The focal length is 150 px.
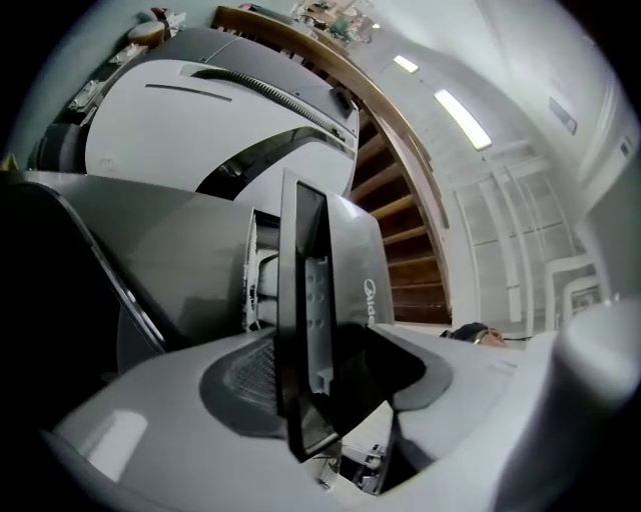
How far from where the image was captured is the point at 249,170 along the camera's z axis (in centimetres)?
32.0

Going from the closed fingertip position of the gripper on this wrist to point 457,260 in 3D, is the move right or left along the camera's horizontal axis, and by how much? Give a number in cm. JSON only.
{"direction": "right", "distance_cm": 125.1}

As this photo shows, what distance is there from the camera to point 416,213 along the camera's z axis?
3.738 feet

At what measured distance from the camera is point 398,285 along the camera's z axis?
148.6 cm

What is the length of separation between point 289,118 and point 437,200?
5.131 ft

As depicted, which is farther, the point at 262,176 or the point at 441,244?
the point at 441,244

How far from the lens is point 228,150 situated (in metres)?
0.271

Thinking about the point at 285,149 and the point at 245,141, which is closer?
the point at 245,141

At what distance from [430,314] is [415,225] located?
0.995 meters

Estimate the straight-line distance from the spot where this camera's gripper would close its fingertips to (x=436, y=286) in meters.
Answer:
1.633

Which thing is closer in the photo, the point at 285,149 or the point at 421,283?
the point at 285,149

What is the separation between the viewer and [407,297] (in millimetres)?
1513

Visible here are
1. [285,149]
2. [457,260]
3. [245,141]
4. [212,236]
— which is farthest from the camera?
[457,260]

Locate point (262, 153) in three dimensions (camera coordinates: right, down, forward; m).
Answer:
(-0.149, -0.248, 0.319)

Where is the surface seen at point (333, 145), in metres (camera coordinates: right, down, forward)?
(0.032, -0.352, 0.430)

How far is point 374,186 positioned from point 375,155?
0.284 metres

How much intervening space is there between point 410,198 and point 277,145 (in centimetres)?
111.5

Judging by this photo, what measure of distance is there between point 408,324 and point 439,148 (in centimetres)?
229.1

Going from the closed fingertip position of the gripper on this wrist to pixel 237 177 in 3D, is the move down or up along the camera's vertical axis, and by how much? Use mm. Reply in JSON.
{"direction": "up", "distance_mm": 236}

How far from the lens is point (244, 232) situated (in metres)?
0.149

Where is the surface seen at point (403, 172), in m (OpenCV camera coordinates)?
(0.617, -0.626, 1.004)

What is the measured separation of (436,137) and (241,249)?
2.706 metres

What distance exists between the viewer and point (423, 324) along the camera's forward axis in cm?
136.2

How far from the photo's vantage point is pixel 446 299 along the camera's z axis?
1.137 m

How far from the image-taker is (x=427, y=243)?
117.1 cm

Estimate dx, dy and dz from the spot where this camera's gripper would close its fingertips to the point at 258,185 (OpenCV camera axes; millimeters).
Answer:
(-171, -227, 239)

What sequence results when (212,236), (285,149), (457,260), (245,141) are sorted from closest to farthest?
1. (212,236)
2. (245,141)
3. (285,149)
4. (457,260)
